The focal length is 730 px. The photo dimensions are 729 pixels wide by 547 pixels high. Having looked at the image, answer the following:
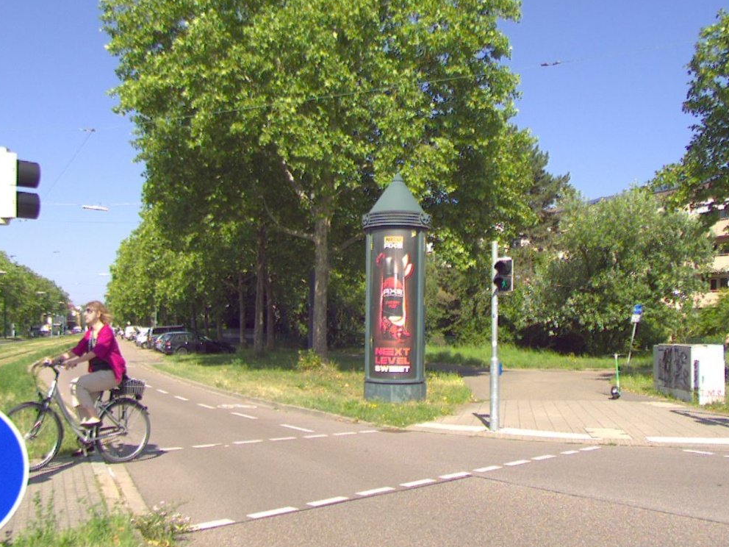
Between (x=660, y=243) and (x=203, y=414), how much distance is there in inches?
1219

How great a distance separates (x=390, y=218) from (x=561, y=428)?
6.51 meters

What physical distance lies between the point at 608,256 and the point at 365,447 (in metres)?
31.2

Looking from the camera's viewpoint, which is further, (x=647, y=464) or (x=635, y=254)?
(x=635, y=254)

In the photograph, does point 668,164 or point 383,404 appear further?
point 668,164

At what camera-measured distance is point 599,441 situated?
1126cm

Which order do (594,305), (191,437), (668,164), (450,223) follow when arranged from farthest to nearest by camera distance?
(594,305) → (450,223) → (668,164) → (191,437)

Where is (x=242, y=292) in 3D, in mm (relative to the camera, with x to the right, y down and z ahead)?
(-10638, 1615, 63541)

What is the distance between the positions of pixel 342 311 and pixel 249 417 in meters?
39.4

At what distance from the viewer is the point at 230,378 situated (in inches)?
872

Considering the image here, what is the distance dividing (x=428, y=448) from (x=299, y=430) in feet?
9.00

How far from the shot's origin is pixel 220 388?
19.5 meters

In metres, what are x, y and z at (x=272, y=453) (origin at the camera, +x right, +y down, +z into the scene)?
(-1.19, 2.25, 9.30)

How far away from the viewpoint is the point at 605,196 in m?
37.2

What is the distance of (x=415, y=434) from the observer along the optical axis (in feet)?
38.9

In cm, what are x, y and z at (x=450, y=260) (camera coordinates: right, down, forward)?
(277, -38, 2392)

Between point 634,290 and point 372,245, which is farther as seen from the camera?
point 634,290

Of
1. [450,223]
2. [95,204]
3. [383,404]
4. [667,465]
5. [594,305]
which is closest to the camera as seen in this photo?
[667,465]

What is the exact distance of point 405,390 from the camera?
55.6 feet

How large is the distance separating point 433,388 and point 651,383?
7023 mm

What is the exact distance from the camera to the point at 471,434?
39.2 ft

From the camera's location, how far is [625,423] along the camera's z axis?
13352mm

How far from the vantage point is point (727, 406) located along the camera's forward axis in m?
16.2
